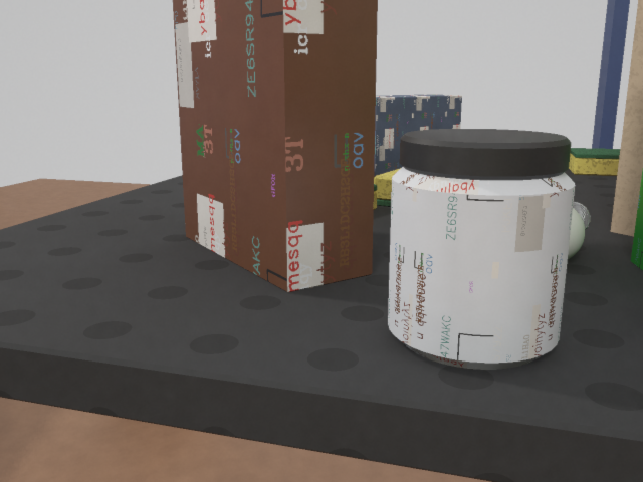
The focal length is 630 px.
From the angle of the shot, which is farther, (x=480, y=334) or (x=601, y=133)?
(x=601, y=133)

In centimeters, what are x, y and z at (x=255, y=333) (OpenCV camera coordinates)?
(-3.2, 4.6, 31.1)

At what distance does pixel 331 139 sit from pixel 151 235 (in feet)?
0.67

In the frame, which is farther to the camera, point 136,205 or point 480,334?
point 136,205

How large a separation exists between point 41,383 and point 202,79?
224 mm

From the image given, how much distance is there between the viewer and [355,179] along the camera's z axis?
0.38 meters

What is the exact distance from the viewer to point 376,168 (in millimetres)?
794

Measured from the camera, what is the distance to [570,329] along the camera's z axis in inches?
12.43

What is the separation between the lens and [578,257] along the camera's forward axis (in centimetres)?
44.1

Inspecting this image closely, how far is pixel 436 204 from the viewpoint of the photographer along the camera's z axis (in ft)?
0.85

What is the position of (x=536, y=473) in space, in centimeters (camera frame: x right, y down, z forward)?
(8.1, 8.8, 23.8)

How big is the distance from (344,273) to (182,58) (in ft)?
0.65

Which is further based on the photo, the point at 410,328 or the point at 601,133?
the point at 601,133

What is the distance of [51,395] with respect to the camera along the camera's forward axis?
298mm

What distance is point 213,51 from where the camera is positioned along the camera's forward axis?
15.99 inches

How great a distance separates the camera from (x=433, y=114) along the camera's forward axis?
830 millimetres

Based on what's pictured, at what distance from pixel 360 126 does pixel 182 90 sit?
15.7 cm

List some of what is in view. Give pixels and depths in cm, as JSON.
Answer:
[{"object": "jar", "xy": [479, 245], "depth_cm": 25.4}]
